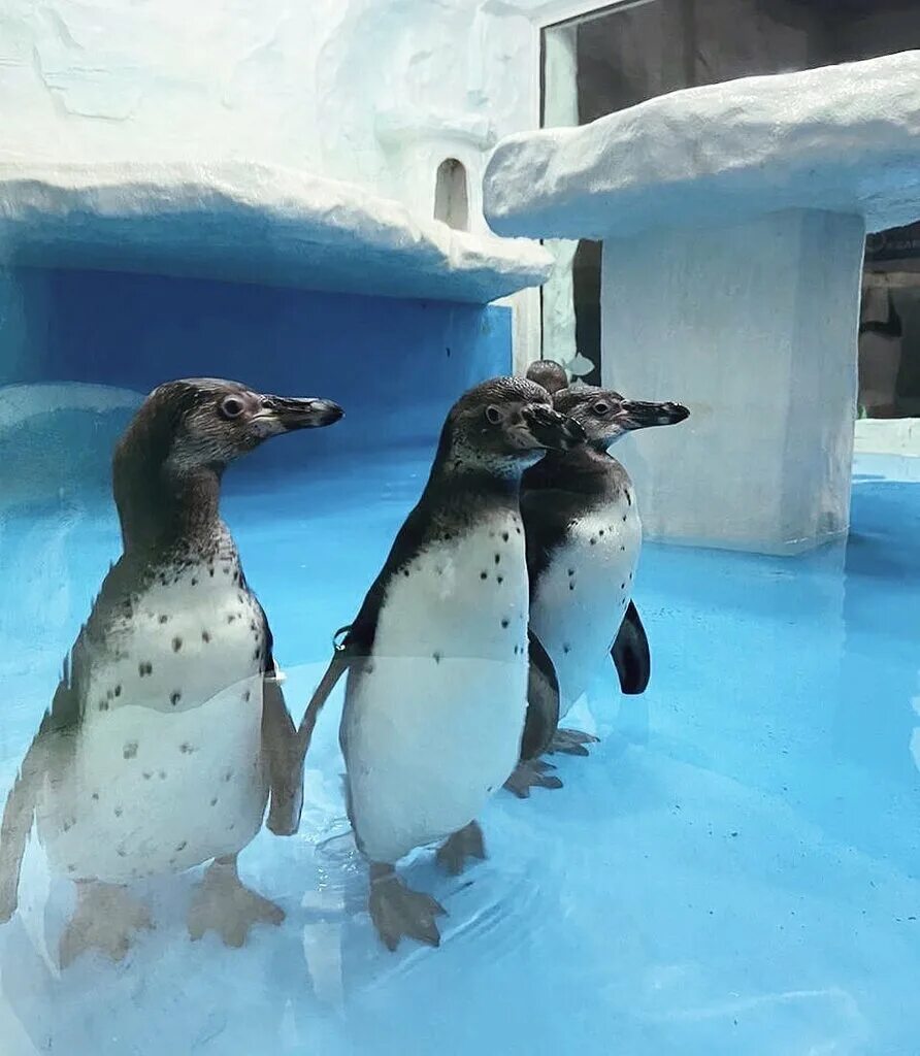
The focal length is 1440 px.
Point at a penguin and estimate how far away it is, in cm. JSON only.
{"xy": [444, 653], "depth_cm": 135.4}
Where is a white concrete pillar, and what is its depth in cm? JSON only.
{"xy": [742, 375], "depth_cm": 265.7}
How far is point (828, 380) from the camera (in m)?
2.981
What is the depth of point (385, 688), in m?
1.364
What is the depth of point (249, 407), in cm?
122.7
